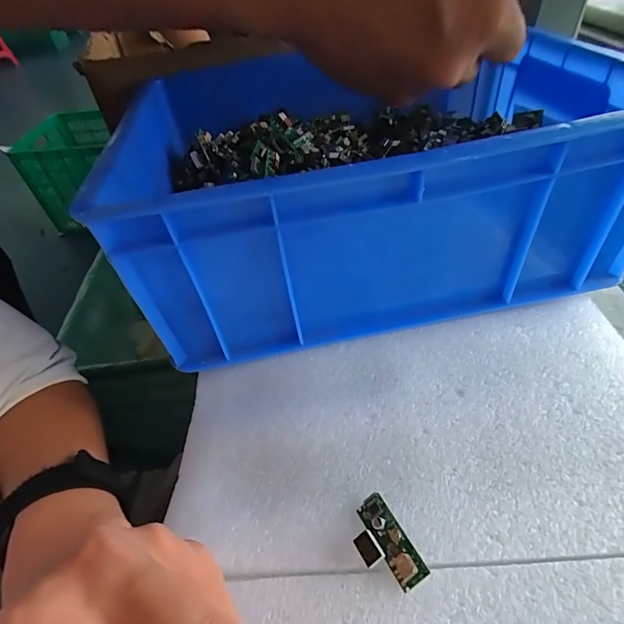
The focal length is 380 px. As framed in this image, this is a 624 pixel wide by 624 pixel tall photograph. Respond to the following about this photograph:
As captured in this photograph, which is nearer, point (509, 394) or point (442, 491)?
point (442, 491)

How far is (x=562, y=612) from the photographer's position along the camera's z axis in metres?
0.15

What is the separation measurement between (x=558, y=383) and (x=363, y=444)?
0.12 m

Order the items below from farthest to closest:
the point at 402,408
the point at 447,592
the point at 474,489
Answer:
the point at 402,408 > the point at 474,489 > the point at 447,592

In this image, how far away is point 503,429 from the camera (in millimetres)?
209

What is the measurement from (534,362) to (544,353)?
0.01m

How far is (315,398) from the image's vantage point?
237mm

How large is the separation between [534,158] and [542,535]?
175 millimetres

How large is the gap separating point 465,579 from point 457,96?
36.9cm

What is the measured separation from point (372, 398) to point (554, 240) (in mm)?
161

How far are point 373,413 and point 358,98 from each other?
11.14 inches

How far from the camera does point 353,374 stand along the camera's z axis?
24.6 cm

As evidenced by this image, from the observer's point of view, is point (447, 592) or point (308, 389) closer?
point (447, 592)

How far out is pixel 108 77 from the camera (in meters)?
0.35

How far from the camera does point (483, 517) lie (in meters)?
0.18

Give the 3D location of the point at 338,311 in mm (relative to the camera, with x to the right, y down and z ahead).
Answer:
(18, 0, 260)

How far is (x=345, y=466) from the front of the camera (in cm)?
20.4

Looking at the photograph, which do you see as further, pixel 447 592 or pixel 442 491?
pixel 442 491

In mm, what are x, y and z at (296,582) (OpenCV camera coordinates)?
(-7, 118, 168)

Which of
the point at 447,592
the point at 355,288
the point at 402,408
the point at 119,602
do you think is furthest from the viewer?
the point at 355,288

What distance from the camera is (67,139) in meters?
2.00

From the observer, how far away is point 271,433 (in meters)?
0.23

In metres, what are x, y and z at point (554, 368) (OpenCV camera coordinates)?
(0.147, 0.034, 0.232)
